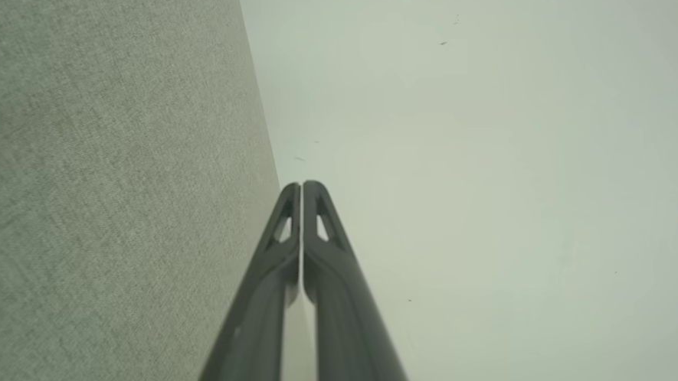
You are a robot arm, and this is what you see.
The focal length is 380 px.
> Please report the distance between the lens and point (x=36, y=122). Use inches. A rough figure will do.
Around 6 in.
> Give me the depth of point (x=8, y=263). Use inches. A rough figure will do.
Roughly 5 in from the viewpoint.
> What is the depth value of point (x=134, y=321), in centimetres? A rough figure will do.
Roughly 20 cm.
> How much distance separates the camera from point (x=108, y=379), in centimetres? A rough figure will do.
The depth is 18 cm.
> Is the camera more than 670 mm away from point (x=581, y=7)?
No
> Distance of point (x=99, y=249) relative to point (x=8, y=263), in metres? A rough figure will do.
Best guess: 0.05 m.
